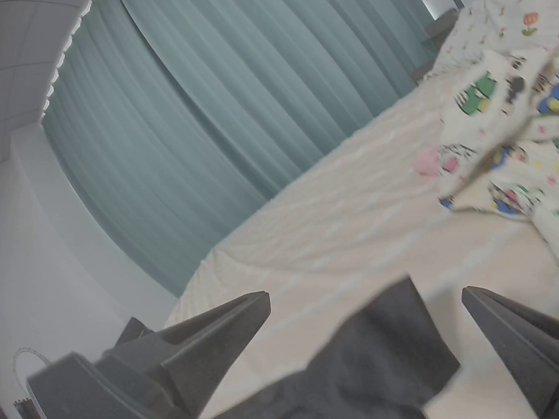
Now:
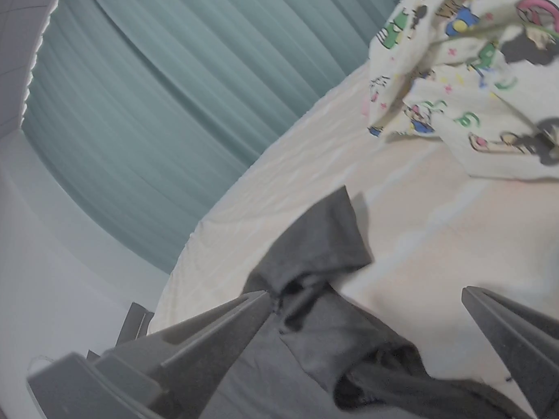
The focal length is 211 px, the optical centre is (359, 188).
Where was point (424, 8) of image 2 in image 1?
[521, 80]
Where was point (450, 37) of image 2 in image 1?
[541, 114]
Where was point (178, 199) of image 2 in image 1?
[191, 222]
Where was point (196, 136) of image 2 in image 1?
[218, 162]
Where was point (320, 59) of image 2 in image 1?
[347, 97]
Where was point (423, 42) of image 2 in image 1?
[520, 119]
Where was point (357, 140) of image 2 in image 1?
[412, 200]
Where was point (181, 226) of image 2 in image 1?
[191, 248]
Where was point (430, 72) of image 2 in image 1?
[516, 148]
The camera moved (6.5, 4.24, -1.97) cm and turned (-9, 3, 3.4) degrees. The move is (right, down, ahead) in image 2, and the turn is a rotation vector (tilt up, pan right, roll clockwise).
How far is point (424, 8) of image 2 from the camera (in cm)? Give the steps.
Match in image 1: (521, 80)
Lens distortion: too large to triangulate
Estimated depth ≈ 15.2 cm
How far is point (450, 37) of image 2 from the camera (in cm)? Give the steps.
Match in image 1: (541, 114)
Lens distortion: too large to triangulate
Estimated depth ≈ 16.2 cm
